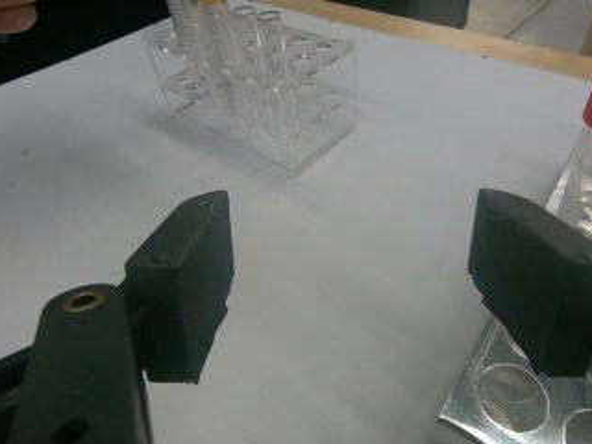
<question>Does the spot at (141, 117) lie beyond 0.3 metres of the camera? Write 1 for yes and 0 for no.</question>
<answer>1</answer>
<question>Tell me the depth offset from the spot at (369, 298) to the spot at (67, 269).</question>
<answer>About 0.040 metres.</answer>
<question>Now find how far the spot at (369, 298) is from the spot at (376, 326).</question>
<answer>0.018 metres</answer>
<question>How far away from the viewer does the spot at (376, 326) sit?</question>
<answer>It's roughly 0.210 metres from the lens.</answer>
<question>Find the depth of the spot at (215, 84).</question>
<answer>About 0.308 metres from the camera.</answer>
<question>Depth reading at the spot at (500, 160)?</question>
<answer>I'd say 0.291 metres.</answer>
<question>Where along the depth axis is the spot at (311, 367), counting from the camera?</question>
<answer>The camera is 0.199 metres from the spot at (311, 367).</answer>
<question>Please estimate how far the spot at (141, 117) lies from the spot at (500, 160).</question>
<answer>Straight line: 0.315 metres.</answer>
